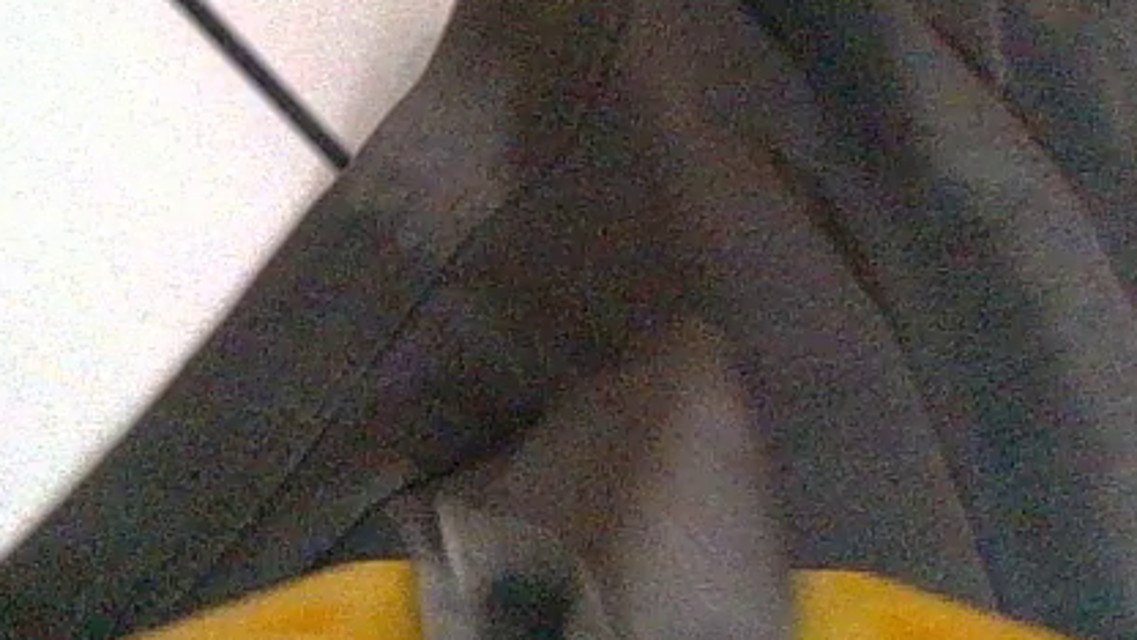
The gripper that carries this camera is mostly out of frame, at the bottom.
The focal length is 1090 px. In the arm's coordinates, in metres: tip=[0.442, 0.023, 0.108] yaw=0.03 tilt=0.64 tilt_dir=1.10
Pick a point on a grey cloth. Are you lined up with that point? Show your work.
Grey cloth: pixel (1023, 105)
Going straight down, the gripper lands at: (417, 479)
Error right in the image ~ 0.123 m
Error up in the image ~ 0.070 m
Image right, in the arm's axes = (cos(yaw), sin(yaw)) = (cos(0.03), sin(0.03)) = (1.000, 0.030)
Image up, in the arm's axes = (-sin(yaw), cos(yaw)) = (-0.030, 1.000)
Move = error right * image right + error up * image up = 0.123 * (1.000, 0.030) + 0.070 * (-0.030, 1.000) = (0.121, 0.074) m
Target = tip + move = (0.442, 0.023) + (0.121, 0.074) = (0.563, 0.097) m
Length of the move = sqrt(0.121**2 + 0.074**2) = 0.142 m
Lined up (within 0.02 m)? 0.142 >= 0.02, so no
